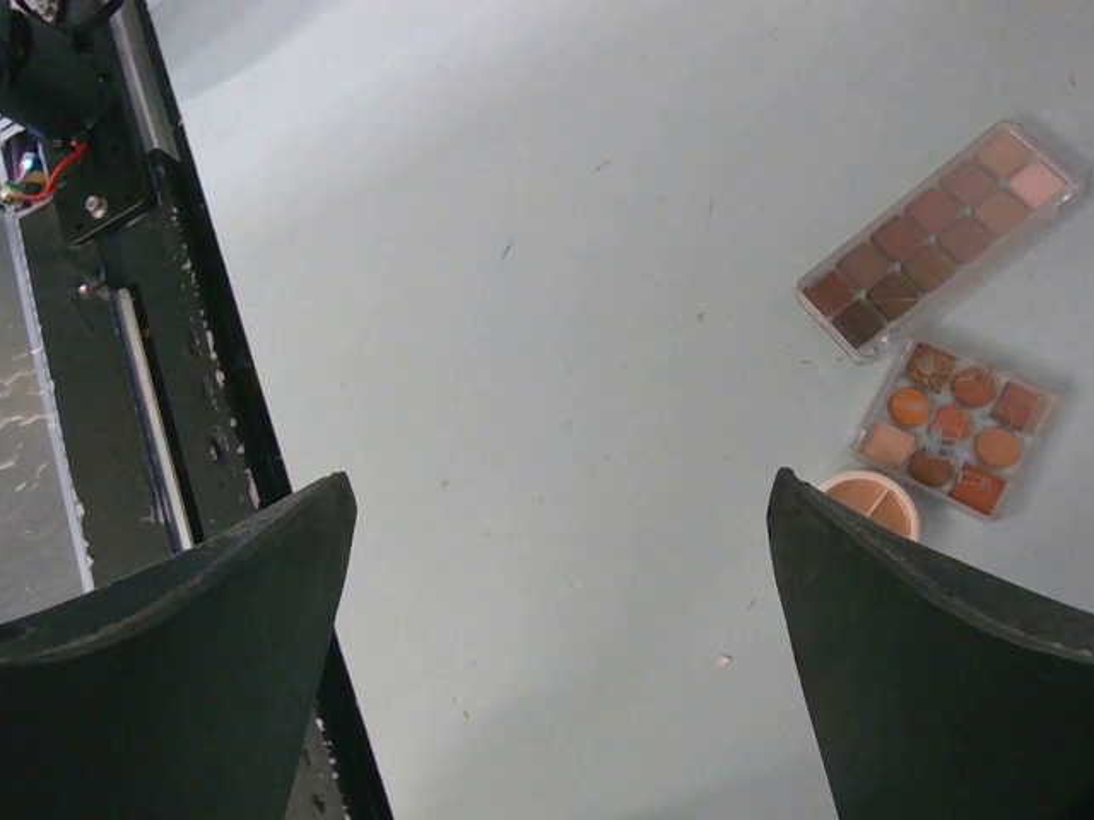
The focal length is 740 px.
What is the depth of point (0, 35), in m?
0.413
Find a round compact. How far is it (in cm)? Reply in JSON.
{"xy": [874, 491], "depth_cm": 33.1}
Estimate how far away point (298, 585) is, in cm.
11.8
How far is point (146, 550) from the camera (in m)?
0.432
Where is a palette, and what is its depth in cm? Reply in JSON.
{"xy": [959, 226], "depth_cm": 35.4}
